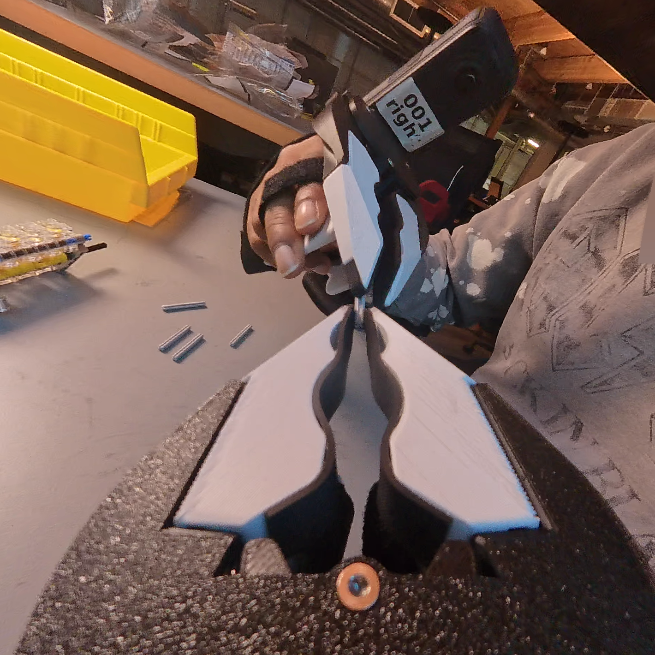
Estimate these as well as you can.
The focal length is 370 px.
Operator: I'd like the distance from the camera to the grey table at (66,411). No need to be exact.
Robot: ~0.22 meters
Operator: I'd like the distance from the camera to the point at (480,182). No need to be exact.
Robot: ~1.35 meters
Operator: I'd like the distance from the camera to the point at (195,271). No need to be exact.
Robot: ~0.42 meters
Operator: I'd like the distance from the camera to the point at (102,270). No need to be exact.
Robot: ~0.35 meters
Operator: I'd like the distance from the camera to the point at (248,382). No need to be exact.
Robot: ~0.10 meters
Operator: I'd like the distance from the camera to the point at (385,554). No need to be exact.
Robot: ~0.20 meters
